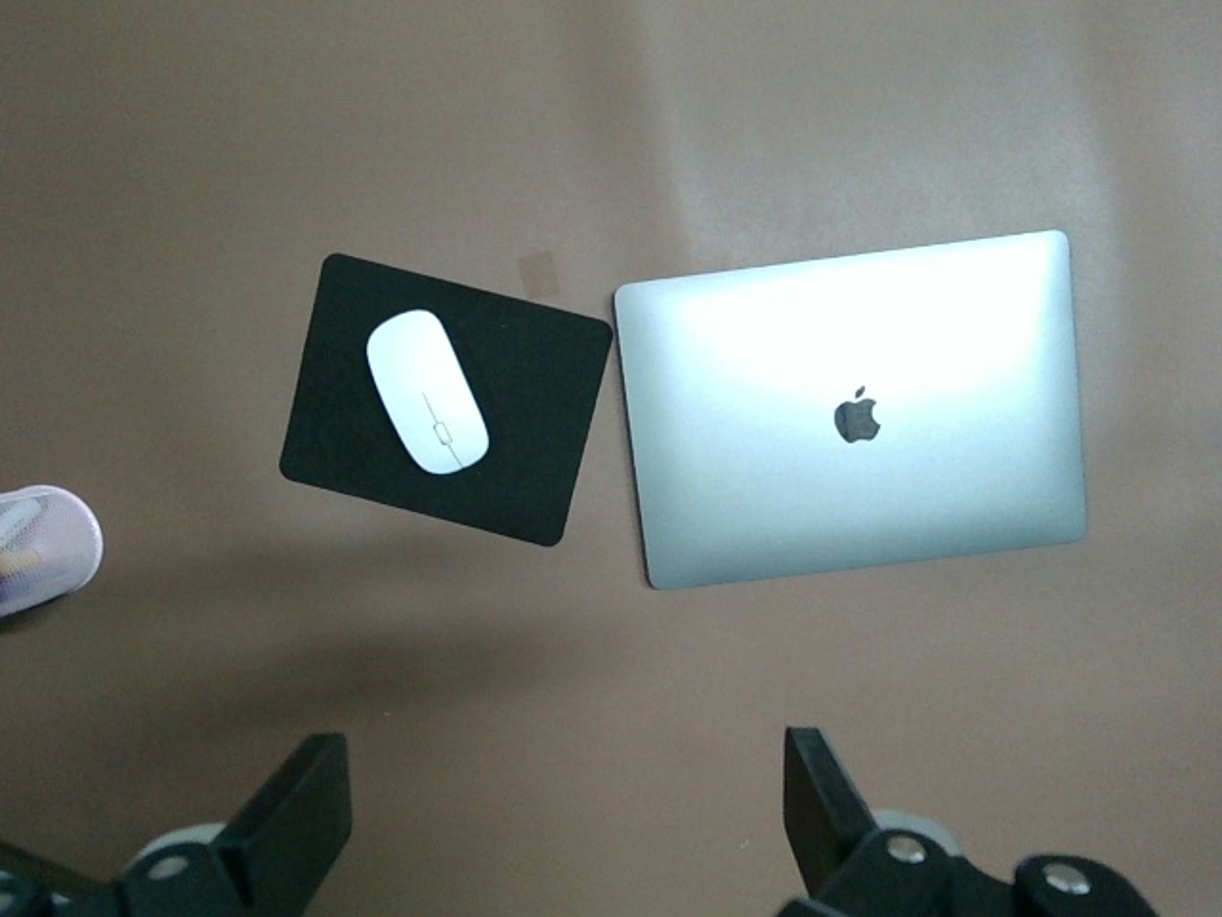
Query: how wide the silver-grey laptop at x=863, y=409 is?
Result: 20.9 cm.
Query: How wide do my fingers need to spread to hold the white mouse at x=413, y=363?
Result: 5.6 cm.
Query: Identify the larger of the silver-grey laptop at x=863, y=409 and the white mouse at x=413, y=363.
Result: The silver-grey laptop.
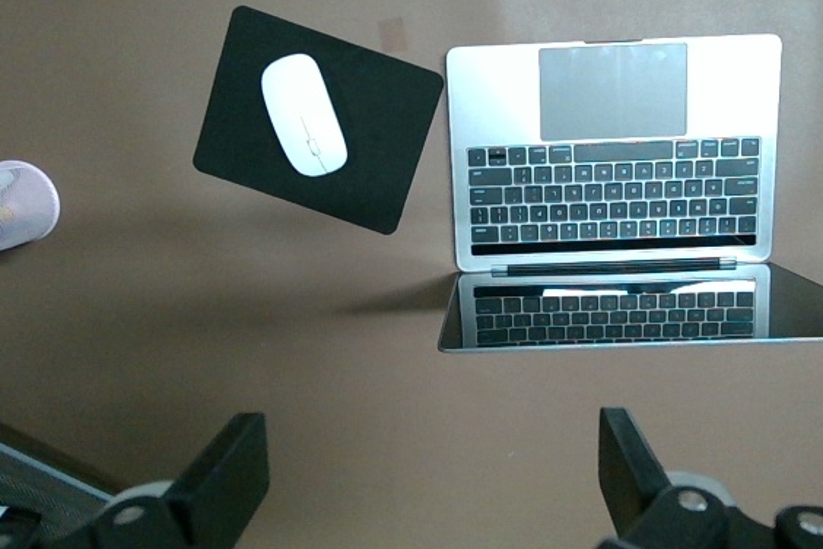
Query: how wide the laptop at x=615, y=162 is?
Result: 30.3 cm.
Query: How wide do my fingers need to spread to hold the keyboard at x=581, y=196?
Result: 10.0 cm.
